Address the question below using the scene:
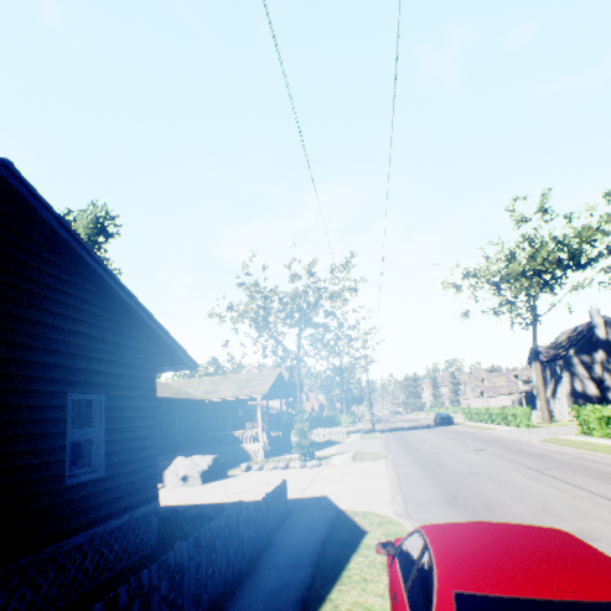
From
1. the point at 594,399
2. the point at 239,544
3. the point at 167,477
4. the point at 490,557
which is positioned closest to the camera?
the point at 490,557

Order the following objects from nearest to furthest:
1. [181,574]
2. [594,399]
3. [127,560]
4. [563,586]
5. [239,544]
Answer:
[563,586] → [181,574] → [239,544] → [127,560] → [594,399]

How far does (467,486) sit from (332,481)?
5.37m

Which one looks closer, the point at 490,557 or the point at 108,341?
the point at 490,557

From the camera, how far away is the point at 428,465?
1783 centimetres

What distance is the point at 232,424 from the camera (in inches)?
1418

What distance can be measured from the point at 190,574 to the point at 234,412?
109 feet

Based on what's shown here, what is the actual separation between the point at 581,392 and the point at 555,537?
2030 inches

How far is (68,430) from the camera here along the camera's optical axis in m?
6.89

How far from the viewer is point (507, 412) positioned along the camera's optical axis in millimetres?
36823

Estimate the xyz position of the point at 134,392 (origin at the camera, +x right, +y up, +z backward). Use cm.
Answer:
(-396, -207, -905)

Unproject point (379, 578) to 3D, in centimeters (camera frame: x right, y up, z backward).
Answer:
(121, -449, -608)

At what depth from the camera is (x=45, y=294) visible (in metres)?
6.95

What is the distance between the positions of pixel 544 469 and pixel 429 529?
47.1 feet

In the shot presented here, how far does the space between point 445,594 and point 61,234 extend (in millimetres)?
7371

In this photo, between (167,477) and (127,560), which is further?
(167,477)

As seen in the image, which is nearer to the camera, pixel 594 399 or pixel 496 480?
pixel 496 480

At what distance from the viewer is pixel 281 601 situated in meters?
5.57

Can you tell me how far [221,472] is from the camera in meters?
19.1

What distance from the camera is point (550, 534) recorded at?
3.26 meters

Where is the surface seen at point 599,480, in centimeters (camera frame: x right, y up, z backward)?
(935, -563, -1206)

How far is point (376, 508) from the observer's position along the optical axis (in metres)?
10.8

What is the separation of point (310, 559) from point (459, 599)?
572 centimetres
